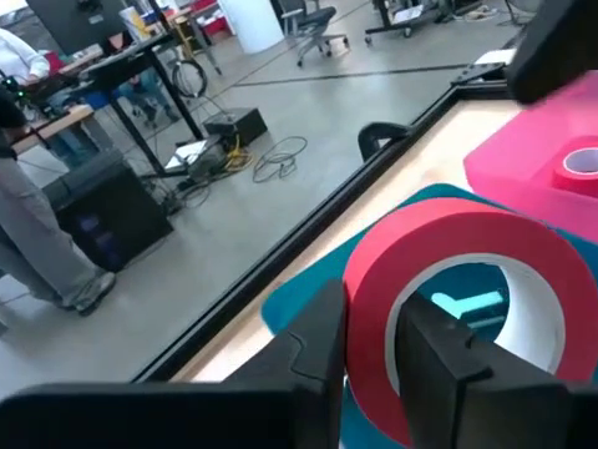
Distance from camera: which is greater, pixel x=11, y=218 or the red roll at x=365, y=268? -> Pixel x=11, y=218.
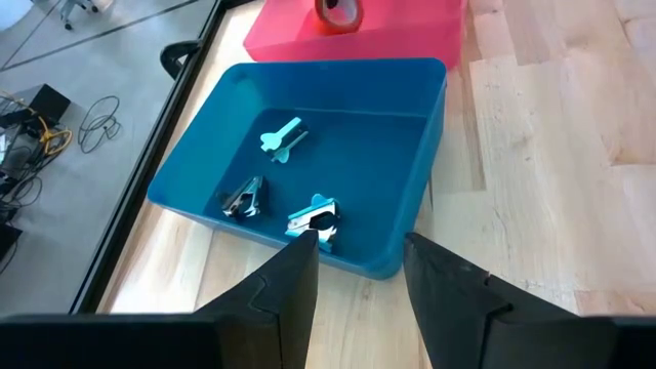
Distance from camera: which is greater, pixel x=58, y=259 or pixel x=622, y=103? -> Pixel x=58, y=259.
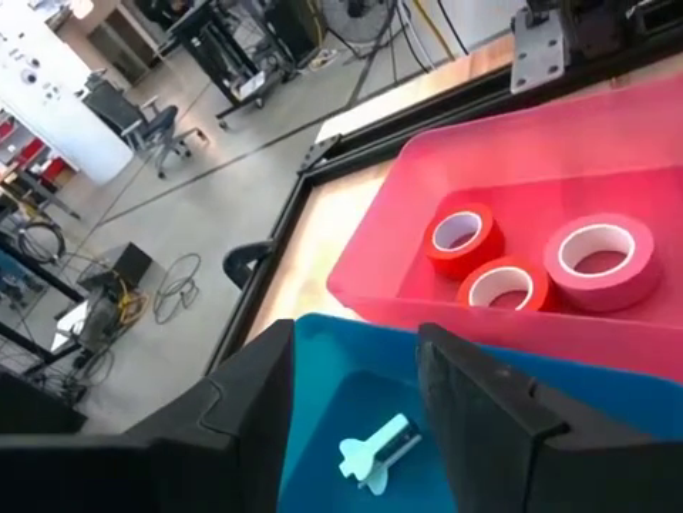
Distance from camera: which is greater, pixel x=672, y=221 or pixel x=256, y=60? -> Pixel x=256, y=60.
